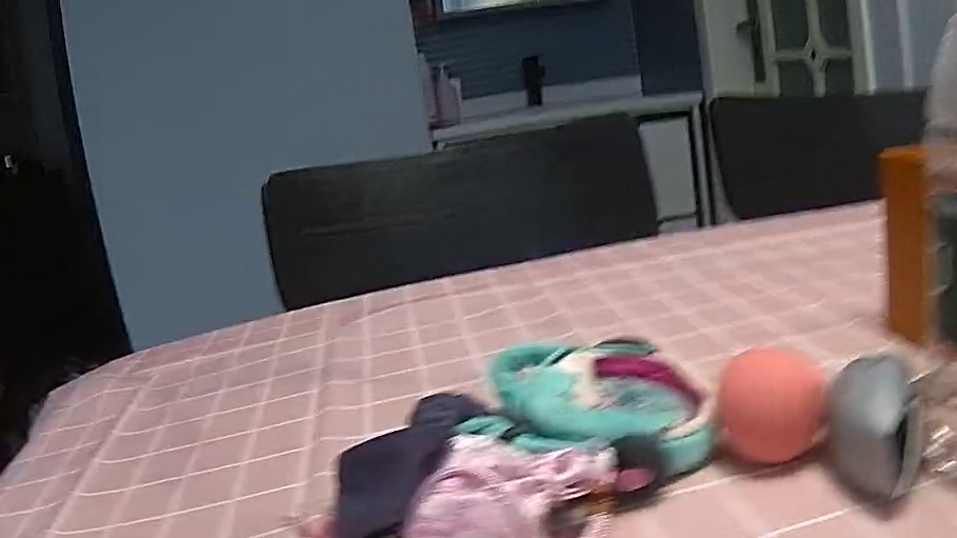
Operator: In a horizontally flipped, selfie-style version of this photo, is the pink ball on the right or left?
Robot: left
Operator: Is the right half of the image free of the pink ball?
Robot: no
